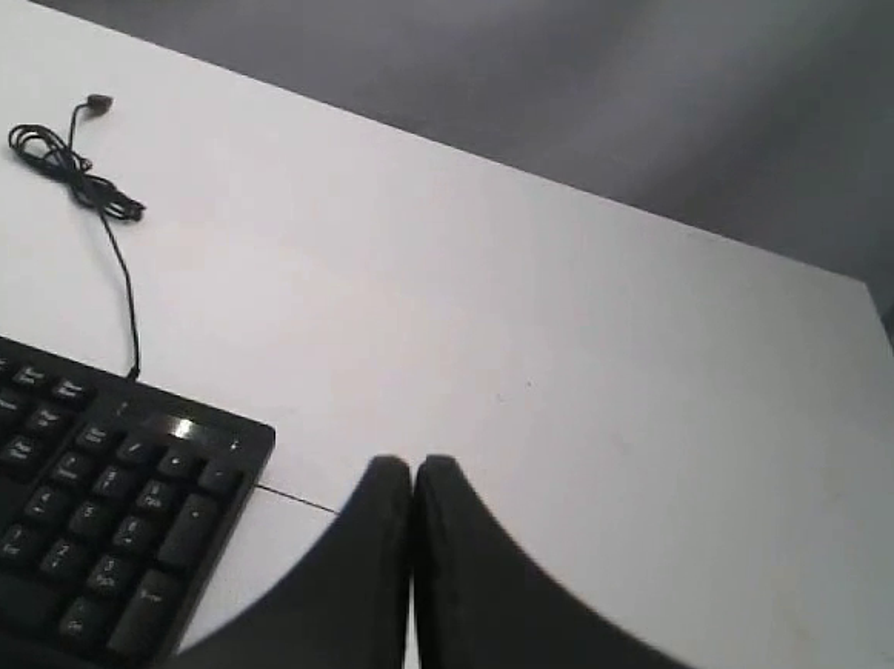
Compared with the fingertips, the keyboard located at x=56, y=517 sits off to the side by 139 mm to the left.
Ignoring sideways offset, the keyboard located at x=56, y=517 is ahead of the fingertips along the gripper's pointing direction by 166 mm.
